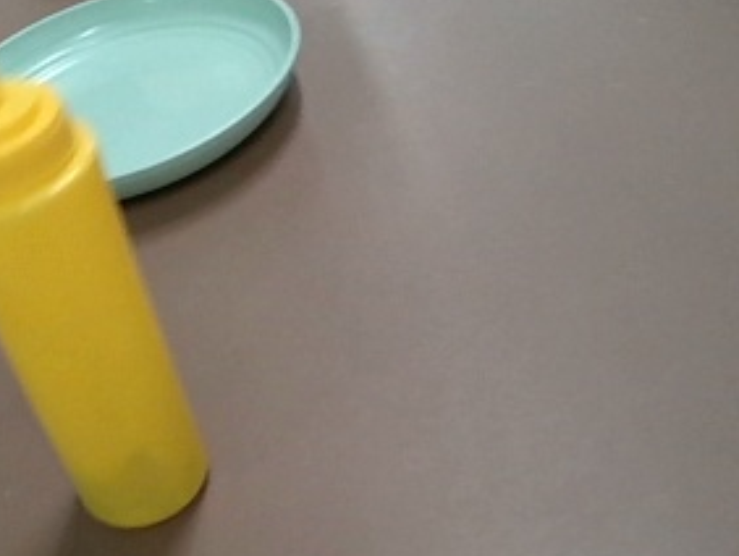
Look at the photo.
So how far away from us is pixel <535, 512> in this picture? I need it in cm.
Roughly 31.5 cm from the viewpoint.
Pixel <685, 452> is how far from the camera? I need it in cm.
About 32.4 cm.
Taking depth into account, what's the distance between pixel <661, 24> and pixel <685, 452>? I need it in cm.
About 26.2 cm, straight-line.
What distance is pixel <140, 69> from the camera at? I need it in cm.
Depth: 55.5 cm.
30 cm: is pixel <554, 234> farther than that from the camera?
Yes
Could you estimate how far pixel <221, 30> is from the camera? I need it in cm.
Around 57.0 cm.
